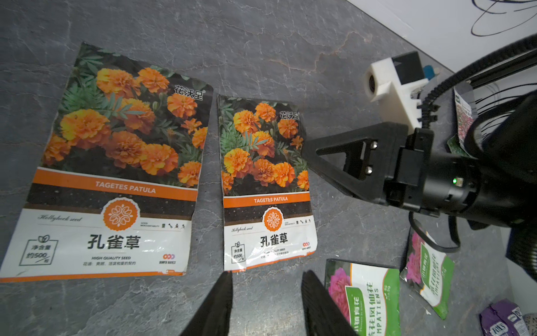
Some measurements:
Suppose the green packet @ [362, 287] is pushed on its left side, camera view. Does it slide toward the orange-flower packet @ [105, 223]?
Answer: no
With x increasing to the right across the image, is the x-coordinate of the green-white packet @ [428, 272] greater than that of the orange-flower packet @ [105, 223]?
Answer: yes
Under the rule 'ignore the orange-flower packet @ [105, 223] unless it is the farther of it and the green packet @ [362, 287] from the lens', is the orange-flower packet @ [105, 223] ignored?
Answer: yes
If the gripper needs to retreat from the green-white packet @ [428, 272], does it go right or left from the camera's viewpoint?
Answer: left
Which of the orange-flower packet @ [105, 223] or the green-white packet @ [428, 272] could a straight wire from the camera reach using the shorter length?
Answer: the orange-flower packet
